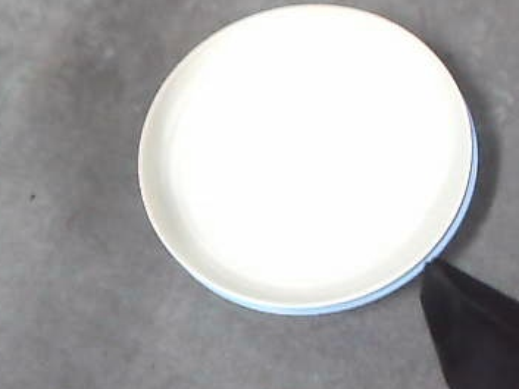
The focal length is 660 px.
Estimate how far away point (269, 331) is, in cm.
38.8
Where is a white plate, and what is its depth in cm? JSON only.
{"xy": [308, 140], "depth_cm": 43.5}
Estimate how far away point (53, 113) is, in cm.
53.4
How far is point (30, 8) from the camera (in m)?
0.61
